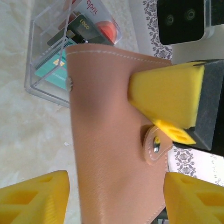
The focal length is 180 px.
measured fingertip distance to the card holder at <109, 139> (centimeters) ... 2.3
